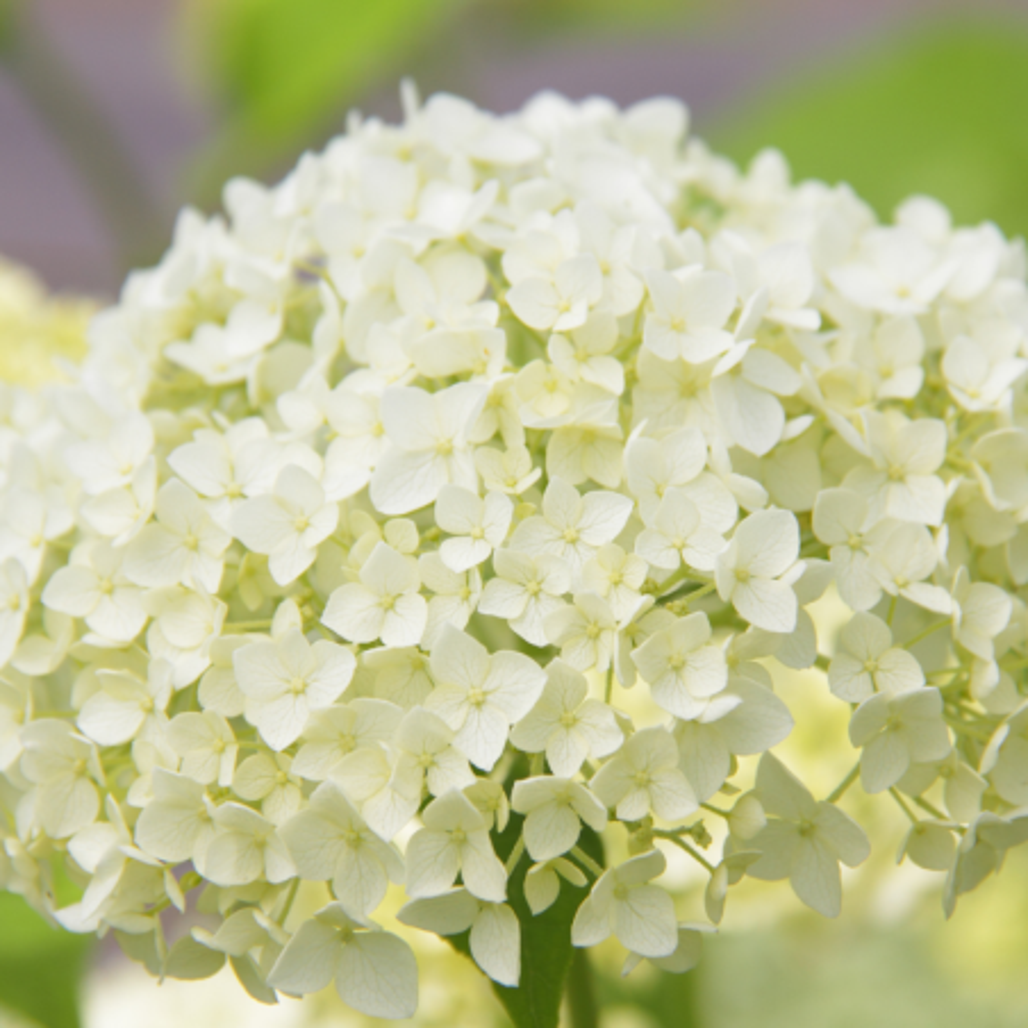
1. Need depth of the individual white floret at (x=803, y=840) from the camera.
25.2 cm from the camera.
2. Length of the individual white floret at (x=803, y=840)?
It's 2.4 cm long.
